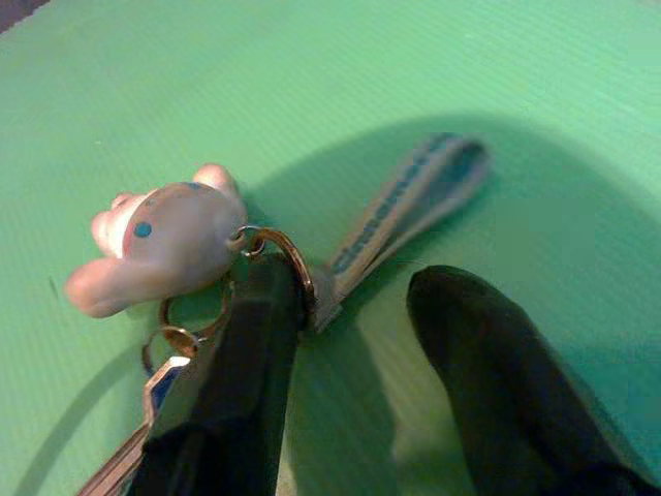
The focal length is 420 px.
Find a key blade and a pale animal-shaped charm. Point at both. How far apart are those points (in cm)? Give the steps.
Key blade: pixel (125, 460), depth: about 10.1 cm
Pale animal-shaped charm: pixel (156, 243), depth: about 9.8 cm
Difference in the image plane: about 5.3 cm
Depth difference = 10.1 - 9.8 = 0.3 cm
Total distance = sqrt(difference in the image plane^2 + depth difference^2) = sqrt(5.3^2 + 0.3^2) = 5.3 cm
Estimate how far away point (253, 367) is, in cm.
6.5
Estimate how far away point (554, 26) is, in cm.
13.3
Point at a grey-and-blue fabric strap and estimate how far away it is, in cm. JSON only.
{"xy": [409, 202], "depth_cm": 10.5}
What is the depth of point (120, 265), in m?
0.097
